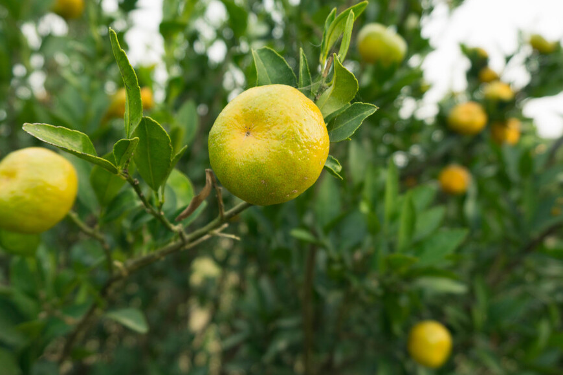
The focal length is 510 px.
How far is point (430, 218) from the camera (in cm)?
54.3
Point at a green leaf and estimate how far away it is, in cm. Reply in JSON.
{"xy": [129, 87], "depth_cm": 25.8}
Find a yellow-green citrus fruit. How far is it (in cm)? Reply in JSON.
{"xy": [268, 145], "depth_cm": 24.7}
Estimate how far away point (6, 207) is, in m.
0.359
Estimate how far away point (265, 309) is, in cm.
66.4
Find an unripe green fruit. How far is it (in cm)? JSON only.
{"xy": [380, 45], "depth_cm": 52.5}
